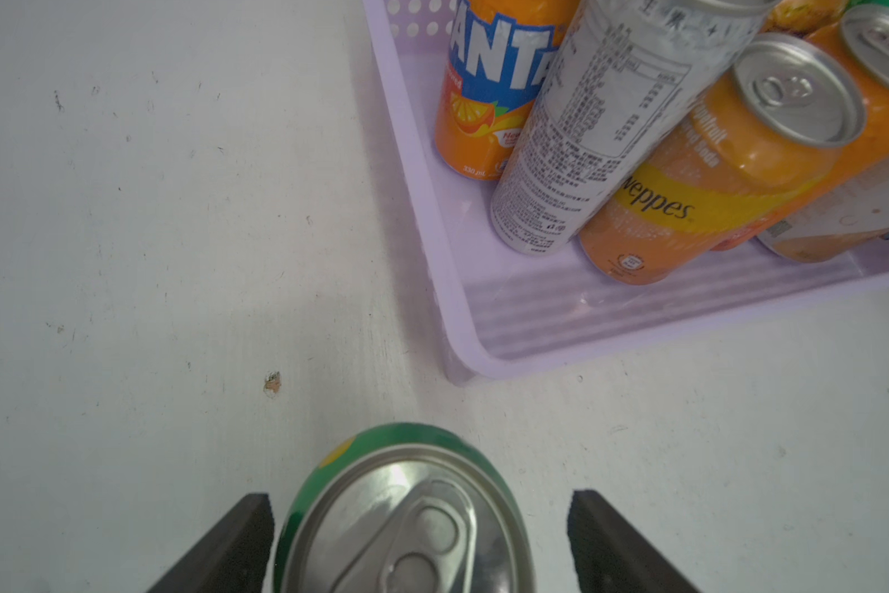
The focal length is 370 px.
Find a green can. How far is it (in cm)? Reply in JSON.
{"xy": [405, 521], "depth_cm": 8.3}
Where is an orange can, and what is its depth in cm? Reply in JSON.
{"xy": [763, 134], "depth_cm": 14.5}
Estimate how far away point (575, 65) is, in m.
0.148
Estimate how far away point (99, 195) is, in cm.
22.8
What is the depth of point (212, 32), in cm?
28.2
